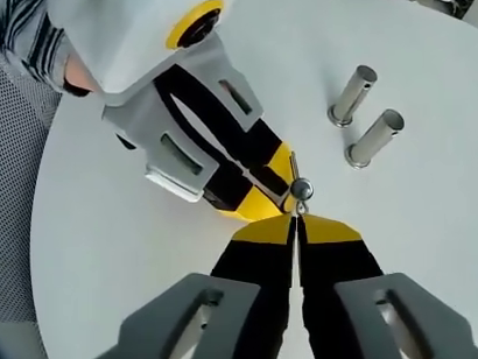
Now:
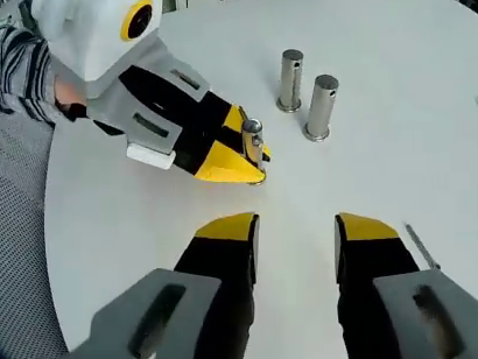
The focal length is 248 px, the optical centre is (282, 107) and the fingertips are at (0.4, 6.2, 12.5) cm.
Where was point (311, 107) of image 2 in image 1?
[365, 134]
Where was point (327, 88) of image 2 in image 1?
[392, 126]
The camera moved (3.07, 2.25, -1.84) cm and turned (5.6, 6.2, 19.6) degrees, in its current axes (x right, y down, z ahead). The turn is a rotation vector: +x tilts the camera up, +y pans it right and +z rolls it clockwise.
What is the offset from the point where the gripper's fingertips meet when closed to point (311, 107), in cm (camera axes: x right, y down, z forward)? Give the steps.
Match in image 1: (365, 134)
Lens distortion: too large to triangulate
Depth by eye ~ 21.9 cm
Right of the camera = (x - centre x) * depth / focal length = (311 - 282) * 21.9 / 248 = 2.6 cm
Down from the camera = (y - centre y) * depth / focal length = (107 - 107) * 21.9 / 248 = 0.0 cm
Offset = (right, down, depth) - fingertips = (2.6, 0.0, 21.9) - (0.4, 6.2, 12.5) = (2.2, -6.2, 9.4) cm
Is that point where the fingertips would close? no
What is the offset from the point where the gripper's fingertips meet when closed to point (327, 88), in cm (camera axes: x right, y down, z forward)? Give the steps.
Match in image 1: (392, 126)
Lens distortion: too large to triangulate
Depth by eye ~ 19.4 cm
Right of the camera = (x - centre x) * depth / focal length = (327 - 282) * 19.4 / 248 = 3.5 cm
Down from the camera = (y - centre y) * depth / focal length = (88 - 107) * 19.4 / 248 = -1.5 cm
Offset = (right, down, depth) - fingertips = (3.5, -1.5, 19.4) - (0.4, 6.2, 12.5) = (3.1, -7.7, 6.9) cm
Is that point where the fingertips would close? no
